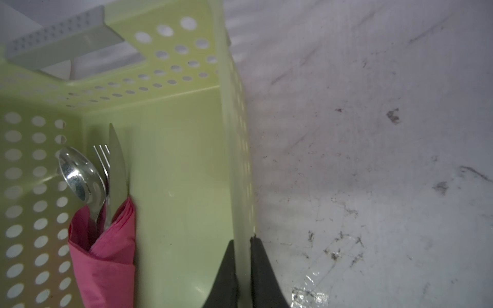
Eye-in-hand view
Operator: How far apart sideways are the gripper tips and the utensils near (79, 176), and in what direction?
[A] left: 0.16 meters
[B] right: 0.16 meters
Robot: A
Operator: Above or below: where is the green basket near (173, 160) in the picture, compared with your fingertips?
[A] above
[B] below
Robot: A
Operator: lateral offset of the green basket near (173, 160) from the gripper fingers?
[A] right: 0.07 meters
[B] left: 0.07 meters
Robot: B
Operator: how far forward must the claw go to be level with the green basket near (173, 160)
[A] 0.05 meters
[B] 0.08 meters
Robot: B
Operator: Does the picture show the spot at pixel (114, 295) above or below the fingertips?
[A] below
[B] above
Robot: A
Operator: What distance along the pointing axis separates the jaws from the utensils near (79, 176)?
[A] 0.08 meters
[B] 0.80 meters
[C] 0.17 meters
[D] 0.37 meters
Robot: A
